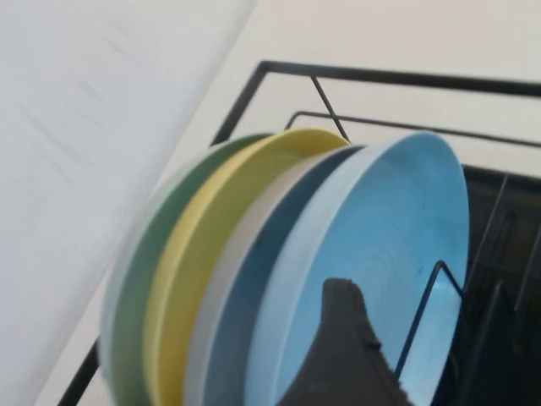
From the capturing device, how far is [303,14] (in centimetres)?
56.6

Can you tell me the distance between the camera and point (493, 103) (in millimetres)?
400

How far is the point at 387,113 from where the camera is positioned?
448 mm

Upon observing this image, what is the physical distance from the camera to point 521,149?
36.6 cm

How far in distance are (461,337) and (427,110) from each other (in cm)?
19.3

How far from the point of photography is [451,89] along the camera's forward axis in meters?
0.425

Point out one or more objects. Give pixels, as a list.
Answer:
- plate [397,229]

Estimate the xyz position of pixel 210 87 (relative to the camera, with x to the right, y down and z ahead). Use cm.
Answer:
(-6.3, -14.2, 59.4)

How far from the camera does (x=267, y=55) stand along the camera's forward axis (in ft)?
1.864

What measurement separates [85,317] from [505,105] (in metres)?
0.423

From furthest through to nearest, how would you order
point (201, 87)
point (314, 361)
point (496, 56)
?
1. point (201, 87)
2. point (496, 56)
3. point (314, 361)

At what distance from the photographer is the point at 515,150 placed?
368 millimetres

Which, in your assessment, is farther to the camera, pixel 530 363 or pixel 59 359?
pixel 59 359

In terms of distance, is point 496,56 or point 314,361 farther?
point 496,56

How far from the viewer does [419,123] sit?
428 mm

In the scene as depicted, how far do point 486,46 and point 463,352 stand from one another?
0.254 meters

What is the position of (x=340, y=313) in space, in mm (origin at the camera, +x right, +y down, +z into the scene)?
(14, 19, 93)

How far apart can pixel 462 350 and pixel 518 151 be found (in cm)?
14.8
